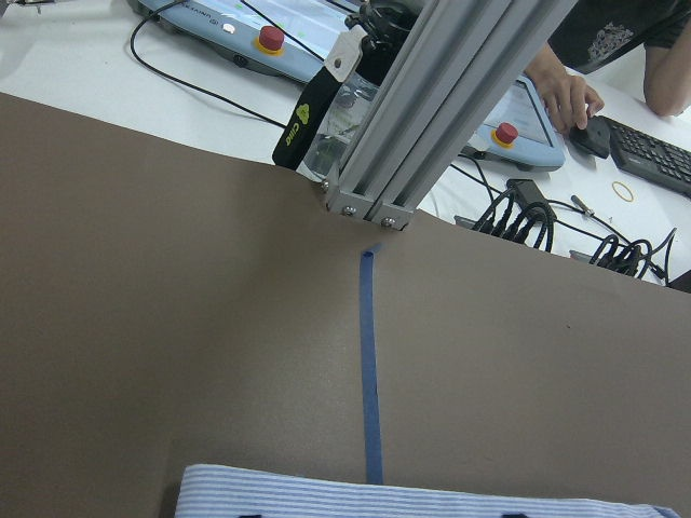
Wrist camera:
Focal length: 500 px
### If I'm looking through this camera, how far away is the surface at x=349, y=76 (cm)?
About 32.3 cm

### The surface at x=172, y=78 or the surface at x=628, y=106: which one is farther away from the camera?
The surface at x=628, y=106

### Is the distance from the camera to the surface at x=408, y=167 smaller than the distance from the camera to the surface at x=439, y=491?
No

### How far is the surface at x=110, y=286 from where the picture was taken (cm)?
About 27.2 cm

### Find the distance between the surface at x=361, y=183 and the camera. [cm]
About 35.1 cm

### Estimate the true distance between the surface at x=628, y=106 and the surface at x=361, y=183. [cm]
About 98.5 cm

